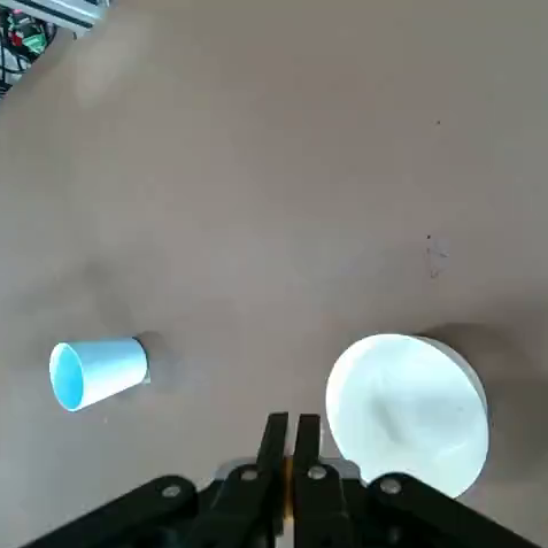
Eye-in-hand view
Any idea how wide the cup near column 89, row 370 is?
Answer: 2.5 inches
